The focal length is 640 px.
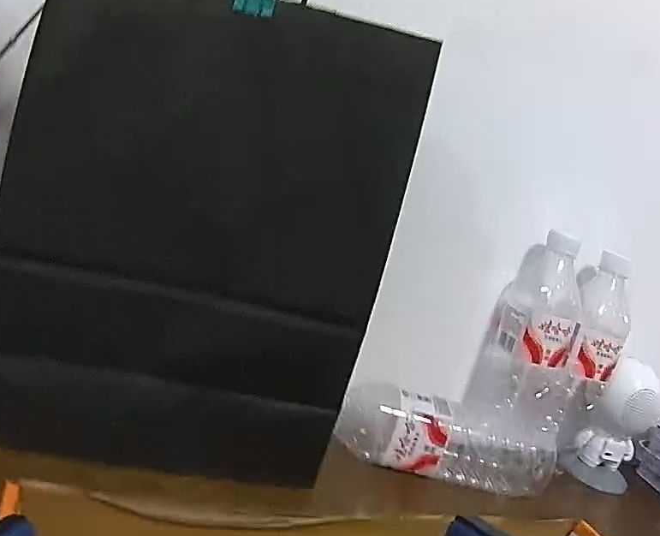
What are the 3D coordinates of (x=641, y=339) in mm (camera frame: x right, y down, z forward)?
(361, 69, 674)

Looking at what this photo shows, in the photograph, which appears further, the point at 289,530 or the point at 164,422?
the point at 164,422

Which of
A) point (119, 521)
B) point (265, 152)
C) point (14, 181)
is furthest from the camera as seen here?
point (265, 152)

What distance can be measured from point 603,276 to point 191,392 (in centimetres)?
41.6

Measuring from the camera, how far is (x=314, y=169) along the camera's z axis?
1.357ft

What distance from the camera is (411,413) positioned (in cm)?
51.0

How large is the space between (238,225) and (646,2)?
50.1 cm

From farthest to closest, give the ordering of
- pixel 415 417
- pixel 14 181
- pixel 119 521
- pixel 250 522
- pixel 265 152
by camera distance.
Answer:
pixel 415 417
pixel 265 152
pixel 14 181
pixel 250 522
pixel 119 521

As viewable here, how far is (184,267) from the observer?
0.41m

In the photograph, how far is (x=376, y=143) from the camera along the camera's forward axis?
418 mm

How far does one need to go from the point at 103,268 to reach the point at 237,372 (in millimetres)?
115

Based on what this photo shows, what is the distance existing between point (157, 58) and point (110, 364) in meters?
0.20

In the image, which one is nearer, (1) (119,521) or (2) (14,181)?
(1) (119,521)

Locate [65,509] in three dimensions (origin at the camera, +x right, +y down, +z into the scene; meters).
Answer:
(-0.116, 0.106, 0.252)

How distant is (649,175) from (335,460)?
443 millimetres

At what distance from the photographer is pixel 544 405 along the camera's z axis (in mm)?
597

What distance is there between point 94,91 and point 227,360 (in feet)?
0.65

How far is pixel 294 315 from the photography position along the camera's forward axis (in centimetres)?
43.0

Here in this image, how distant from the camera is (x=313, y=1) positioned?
499 mm

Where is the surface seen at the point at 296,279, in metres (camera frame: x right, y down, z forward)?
(-0.022, 0.008, 0.425)

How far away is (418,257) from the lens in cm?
57.8

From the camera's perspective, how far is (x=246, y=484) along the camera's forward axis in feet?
1.46

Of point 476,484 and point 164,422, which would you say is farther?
point 476,484
